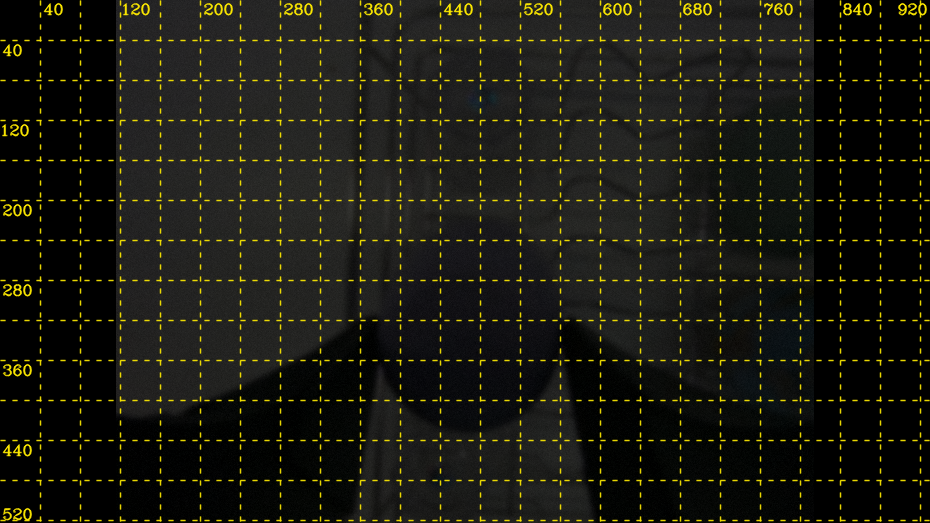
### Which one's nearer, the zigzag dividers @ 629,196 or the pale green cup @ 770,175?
the pale green cup

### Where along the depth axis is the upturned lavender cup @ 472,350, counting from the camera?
12.6 centimeters

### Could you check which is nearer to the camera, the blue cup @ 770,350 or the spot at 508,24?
the blue cup @ 770,350

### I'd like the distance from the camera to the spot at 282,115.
29.6 centimeters

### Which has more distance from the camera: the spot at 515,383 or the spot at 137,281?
the spot at 137,281

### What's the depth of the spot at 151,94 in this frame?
29.9 centimeters

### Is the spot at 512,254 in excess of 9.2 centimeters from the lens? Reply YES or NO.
YES

